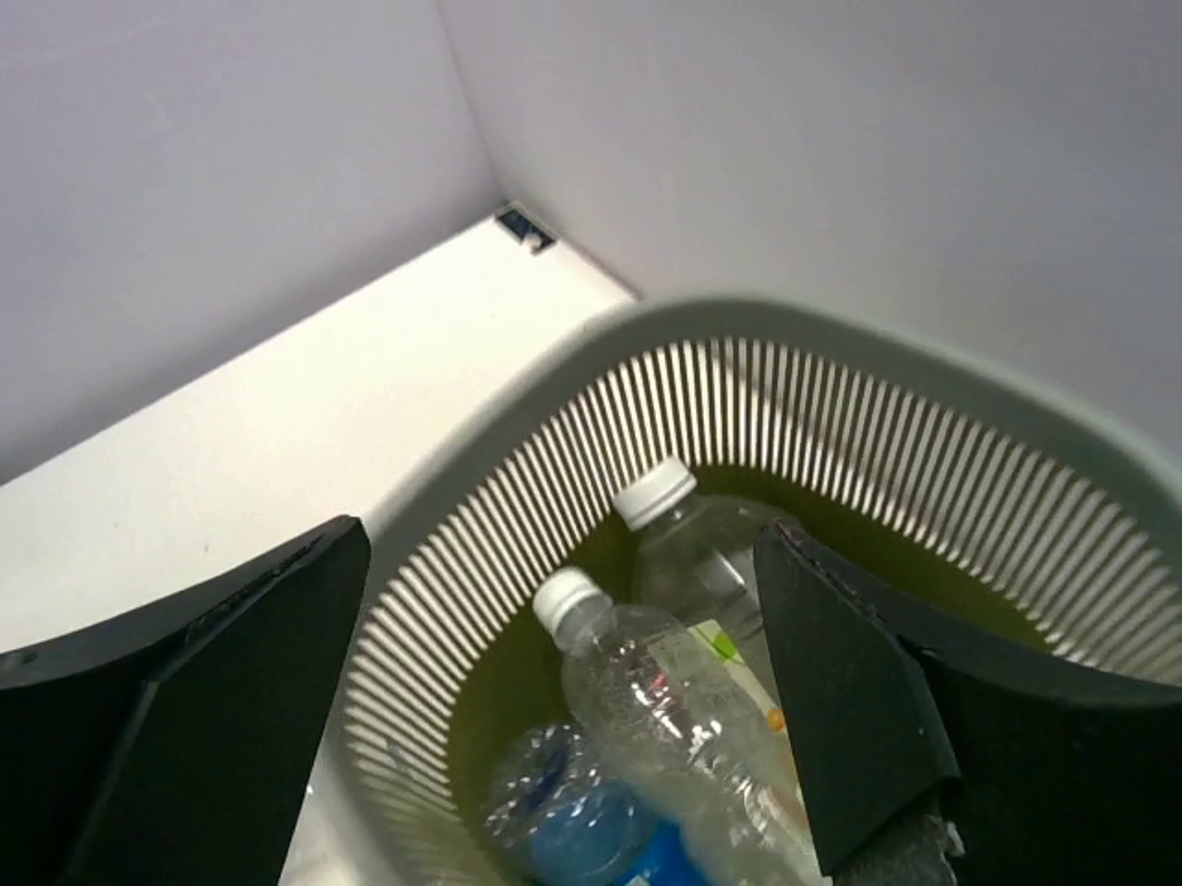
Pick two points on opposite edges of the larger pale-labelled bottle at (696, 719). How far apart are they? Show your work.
Real size ≈ 6.2 cm
Opposite edges: (626, 780), (737, 685)
Size in pixels = √((737 − 626)² + (780 − 685)²) = 146 px
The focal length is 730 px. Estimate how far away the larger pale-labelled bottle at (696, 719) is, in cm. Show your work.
Distance = focal length × real size ÷ size in pixels = 730 × 6.2 ÷ 146 = 31.0 cm
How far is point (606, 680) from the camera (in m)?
0.308
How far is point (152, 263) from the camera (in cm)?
77.7
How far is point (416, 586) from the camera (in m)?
0.283
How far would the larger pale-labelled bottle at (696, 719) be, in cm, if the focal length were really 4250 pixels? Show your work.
Distance = focal length × real size ÷ size in pixels = 4250 × 6.2 ÷ 146 = 180.5 cm
